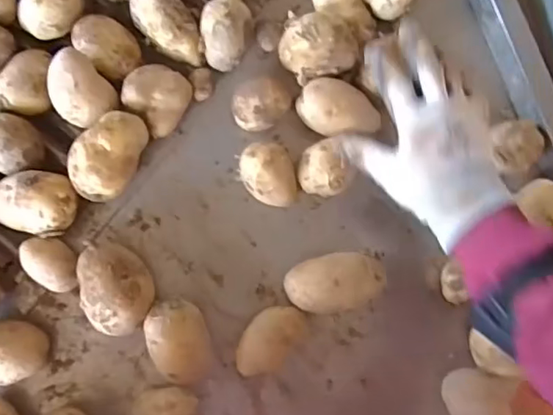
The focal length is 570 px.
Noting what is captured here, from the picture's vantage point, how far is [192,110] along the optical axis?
1.885 feet

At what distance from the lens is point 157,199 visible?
1.846ft

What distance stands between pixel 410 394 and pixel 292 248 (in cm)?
18.8

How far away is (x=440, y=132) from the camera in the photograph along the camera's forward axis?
0.457 m

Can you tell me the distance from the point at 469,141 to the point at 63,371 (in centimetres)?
41.9

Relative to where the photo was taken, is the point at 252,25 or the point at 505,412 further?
the point at 252,25

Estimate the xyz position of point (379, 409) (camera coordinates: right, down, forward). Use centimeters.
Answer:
(10.2, 20.0, 57.7)

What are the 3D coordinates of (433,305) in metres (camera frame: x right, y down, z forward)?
(0.160, 0.099, 0.588)

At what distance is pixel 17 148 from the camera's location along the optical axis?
509mm

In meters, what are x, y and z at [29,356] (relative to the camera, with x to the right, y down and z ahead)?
(-0.218, 0.130, 0.503)

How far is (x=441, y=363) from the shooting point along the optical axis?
1.900ft

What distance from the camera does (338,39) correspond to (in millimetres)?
540

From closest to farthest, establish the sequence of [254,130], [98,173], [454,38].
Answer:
[98,173] → [254,130] → [454,38]

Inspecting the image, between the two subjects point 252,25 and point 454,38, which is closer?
point 252,25

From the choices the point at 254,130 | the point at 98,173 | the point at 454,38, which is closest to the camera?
the point at 98,173

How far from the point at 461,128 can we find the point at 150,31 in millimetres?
304

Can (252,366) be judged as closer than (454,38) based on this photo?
Yes

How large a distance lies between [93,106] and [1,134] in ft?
0.276

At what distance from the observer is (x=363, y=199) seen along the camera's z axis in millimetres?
600

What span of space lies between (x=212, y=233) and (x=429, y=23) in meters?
0.344

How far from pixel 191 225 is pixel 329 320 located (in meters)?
0.165

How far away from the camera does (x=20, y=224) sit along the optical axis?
50.1cm

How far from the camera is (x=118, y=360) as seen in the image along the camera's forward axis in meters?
0.542
